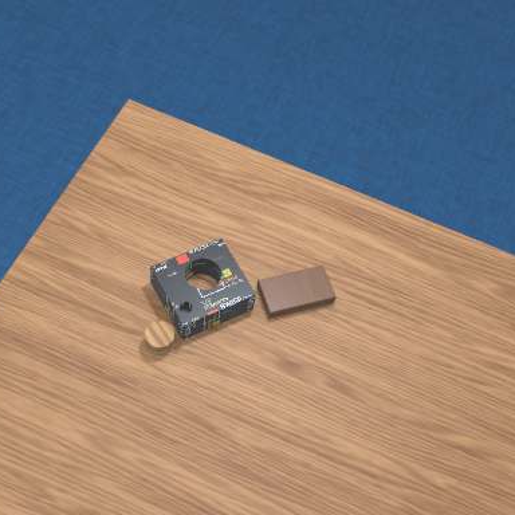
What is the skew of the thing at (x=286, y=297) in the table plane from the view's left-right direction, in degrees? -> about 18 deg
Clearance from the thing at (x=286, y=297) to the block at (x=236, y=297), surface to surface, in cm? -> about 1.4 cm
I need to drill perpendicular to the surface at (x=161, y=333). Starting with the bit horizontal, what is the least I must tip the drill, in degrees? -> about 90 deg
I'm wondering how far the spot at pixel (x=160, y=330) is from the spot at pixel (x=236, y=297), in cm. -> about 9.5 cm
